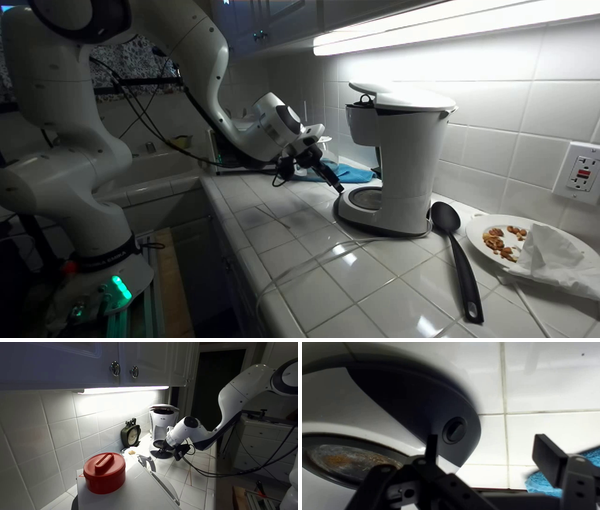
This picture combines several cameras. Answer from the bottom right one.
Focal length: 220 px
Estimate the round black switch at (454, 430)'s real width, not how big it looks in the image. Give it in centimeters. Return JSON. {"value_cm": 2.5}
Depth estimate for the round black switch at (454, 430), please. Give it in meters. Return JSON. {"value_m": 0.178}
